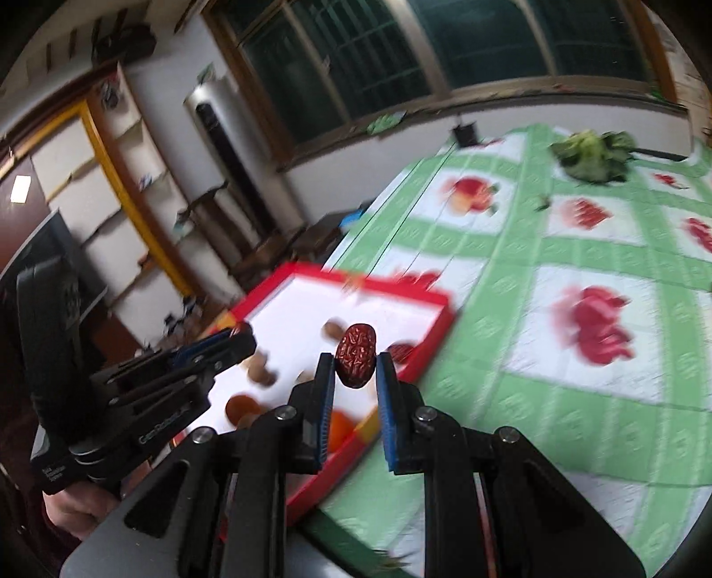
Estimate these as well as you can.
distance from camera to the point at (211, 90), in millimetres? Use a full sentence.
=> The camera sees the point at (211, 90) at a depth of 1253 millimetres.
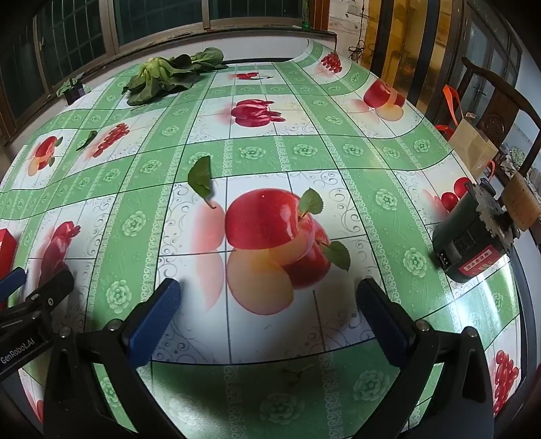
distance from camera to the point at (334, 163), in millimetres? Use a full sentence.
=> The camera sees the point at (334, 163) at a depth of 177 millimetres.
